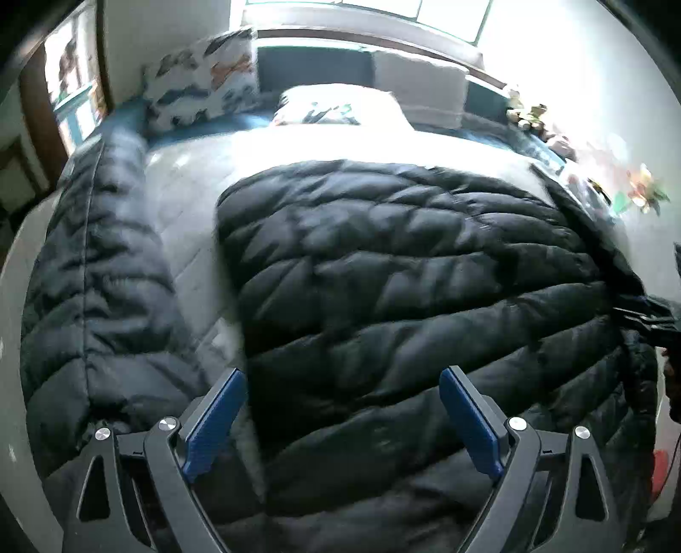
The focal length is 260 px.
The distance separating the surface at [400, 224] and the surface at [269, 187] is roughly 3.7 inches.
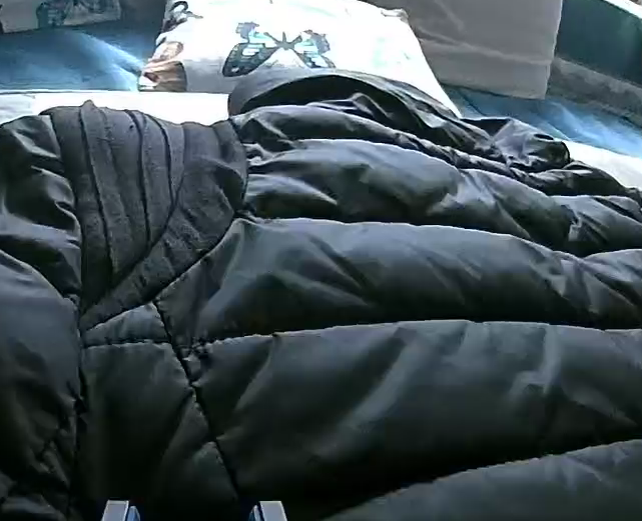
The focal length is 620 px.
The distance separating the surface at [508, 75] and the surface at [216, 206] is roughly 64.2 inches.
